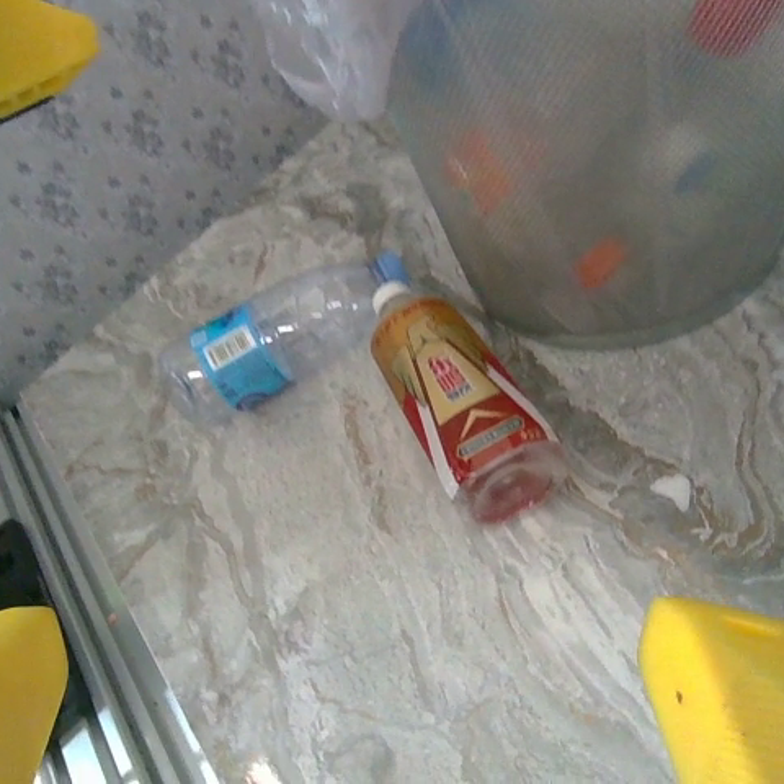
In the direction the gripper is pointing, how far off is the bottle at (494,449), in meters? 0.212 m.
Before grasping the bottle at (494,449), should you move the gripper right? Yep.
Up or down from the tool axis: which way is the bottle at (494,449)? Down.
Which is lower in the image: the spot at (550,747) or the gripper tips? The spot at (550,747).
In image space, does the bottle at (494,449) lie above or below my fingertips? Above.
